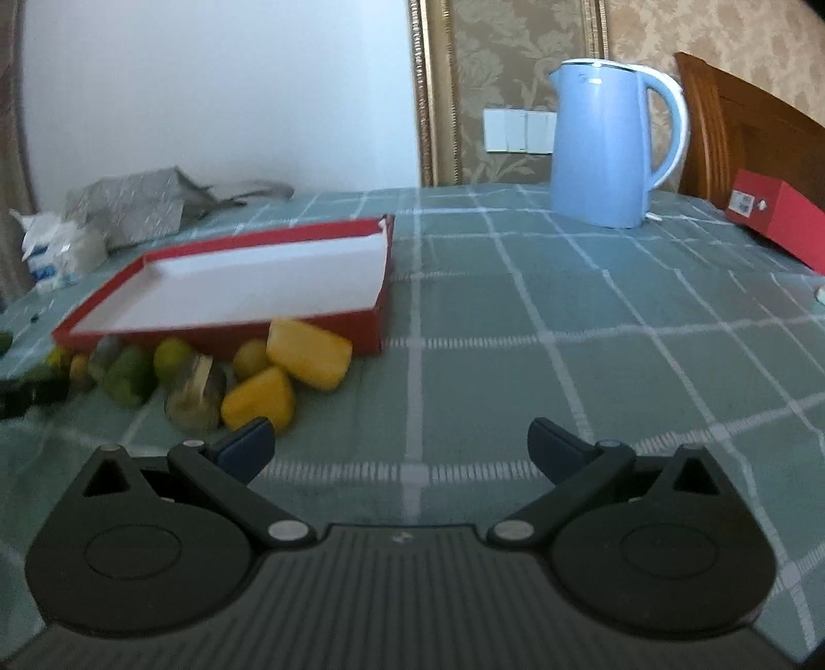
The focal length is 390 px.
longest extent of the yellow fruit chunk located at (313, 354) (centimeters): 5
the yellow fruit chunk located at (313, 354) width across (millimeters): 31
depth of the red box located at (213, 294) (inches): 14
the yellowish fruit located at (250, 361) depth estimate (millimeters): 219
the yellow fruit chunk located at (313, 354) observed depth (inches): 8
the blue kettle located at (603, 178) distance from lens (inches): 17
